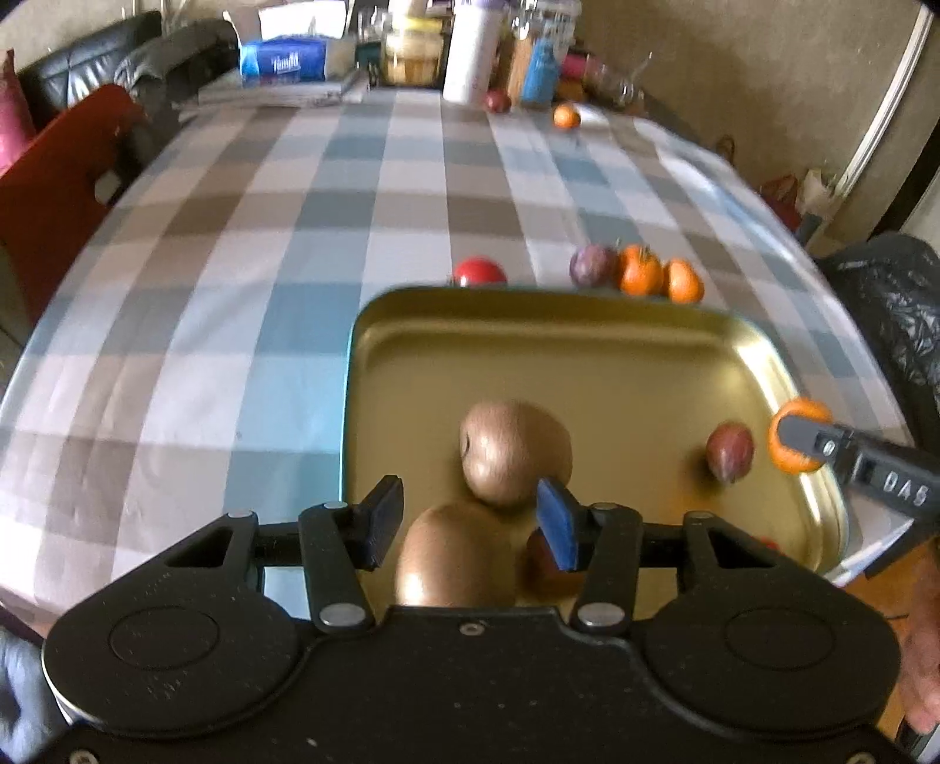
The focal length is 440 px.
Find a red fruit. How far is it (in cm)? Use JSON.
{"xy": [479, 272], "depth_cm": 27.1}
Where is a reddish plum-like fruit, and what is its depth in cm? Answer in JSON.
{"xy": [730, 453], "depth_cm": 22.4}
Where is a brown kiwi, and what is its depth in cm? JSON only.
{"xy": [456, 559], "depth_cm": 12.8}
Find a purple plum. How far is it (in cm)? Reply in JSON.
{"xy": [591, 266], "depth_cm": 30.3}
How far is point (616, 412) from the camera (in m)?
0.259
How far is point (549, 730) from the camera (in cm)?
3.9
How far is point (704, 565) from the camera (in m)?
0.069
